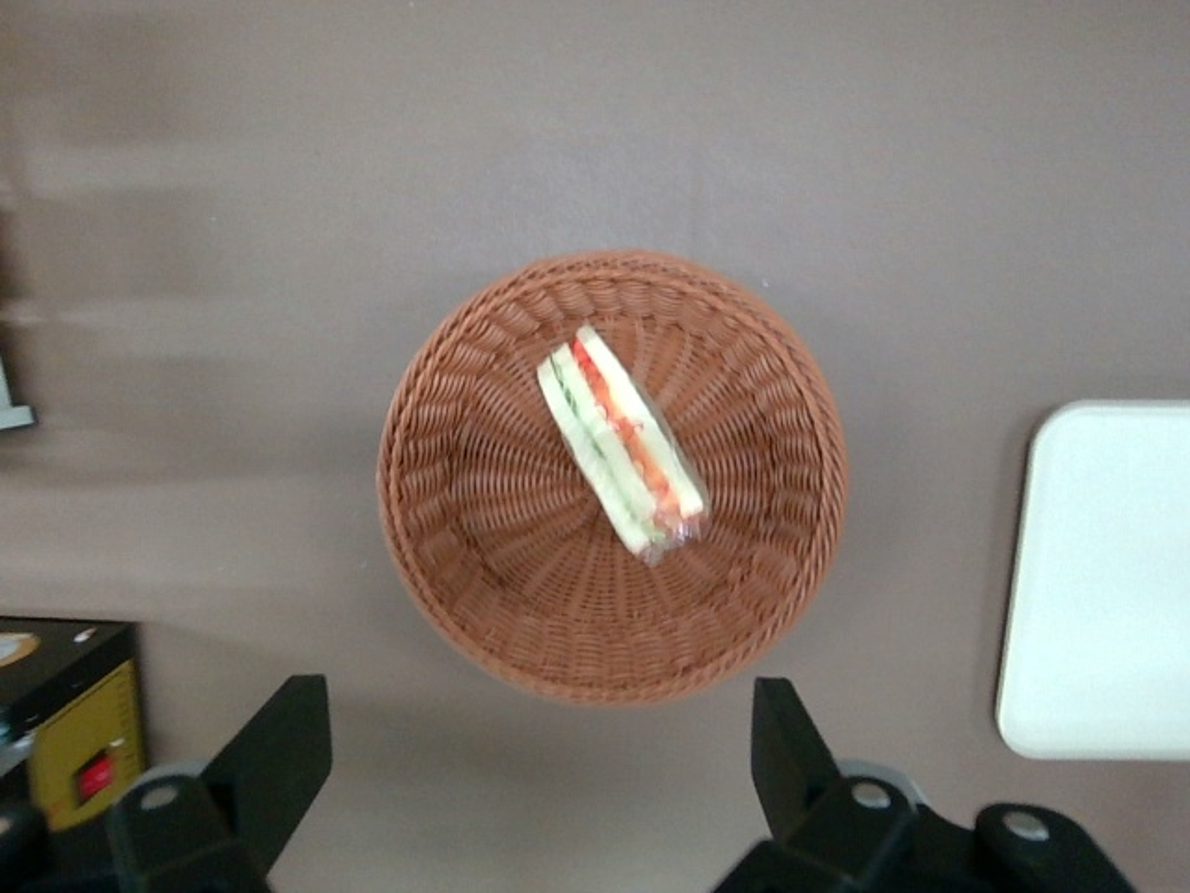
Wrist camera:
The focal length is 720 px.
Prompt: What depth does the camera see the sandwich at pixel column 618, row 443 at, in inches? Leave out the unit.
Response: 15.7

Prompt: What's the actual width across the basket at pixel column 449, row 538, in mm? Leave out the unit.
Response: 292

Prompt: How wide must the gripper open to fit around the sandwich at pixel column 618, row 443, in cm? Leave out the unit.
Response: 5.2

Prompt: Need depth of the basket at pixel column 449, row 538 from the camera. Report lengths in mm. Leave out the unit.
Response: 492

